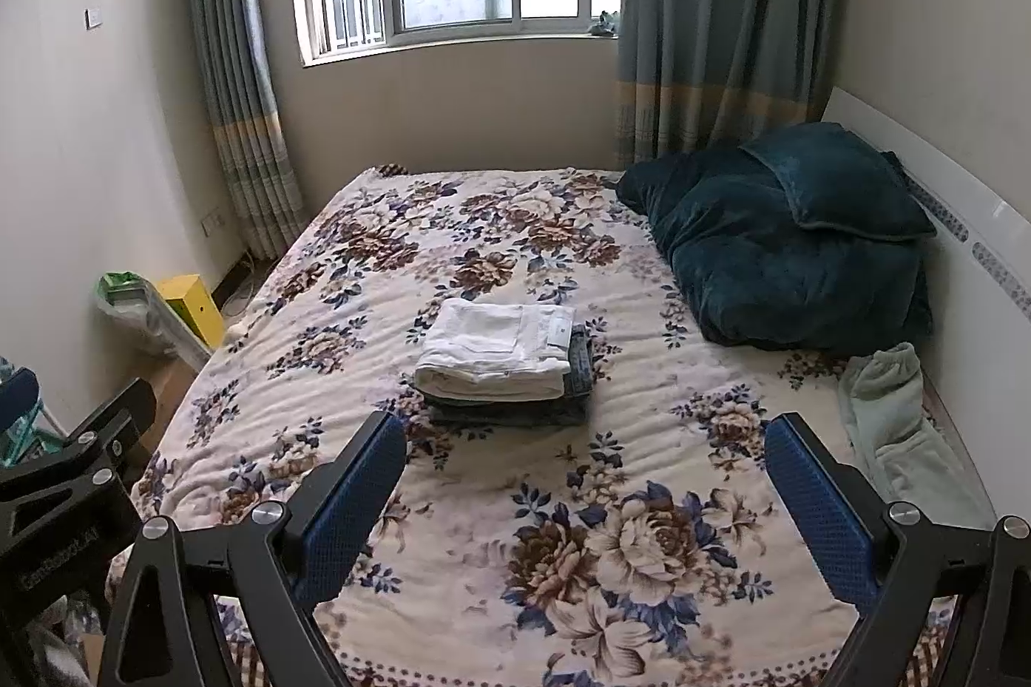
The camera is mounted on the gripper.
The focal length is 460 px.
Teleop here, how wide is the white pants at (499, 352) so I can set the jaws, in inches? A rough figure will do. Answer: The white pants at (499, 352) is approximately 11 in in width.
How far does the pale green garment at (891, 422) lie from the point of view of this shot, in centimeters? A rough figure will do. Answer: The distance from the camera to the pale green garment at (891, 422) is 81 cm.
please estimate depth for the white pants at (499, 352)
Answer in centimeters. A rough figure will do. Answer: From the lens, the white pants at (499, 352) is about 83 cm away.
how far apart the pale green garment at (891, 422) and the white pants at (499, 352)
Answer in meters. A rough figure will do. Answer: The white pants at (499, 352) lies at a distance from the pale green garment at (891, 422) of about 0.85 m.
